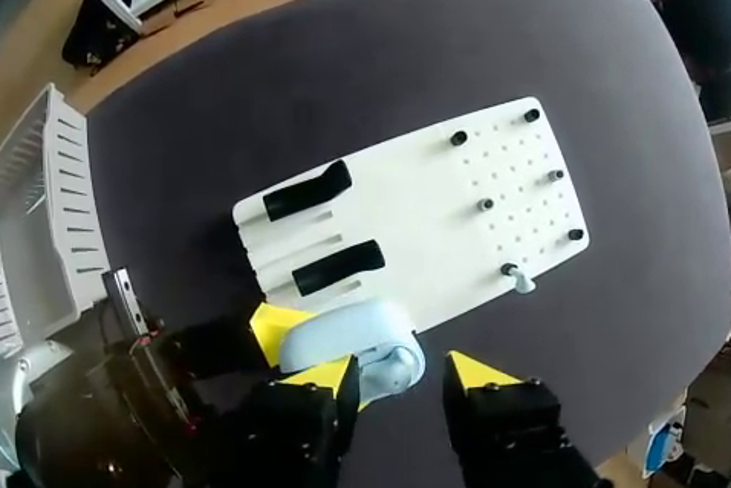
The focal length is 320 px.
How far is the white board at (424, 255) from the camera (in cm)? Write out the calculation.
Physical size ≈ 15.8 cm
Endpoints: (381, 144), (450, 319)
Size in pixels = √((450 − 381)² + (319 − 144)²) = 188 px
Depth = focal length × physical size ÷ size in pixels = 320 × 15.8 ÷ 188 = 26.9 cm
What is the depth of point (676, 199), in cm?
32.5
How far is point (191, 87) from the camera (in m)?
0.234
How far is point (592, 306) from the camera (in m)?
0.303
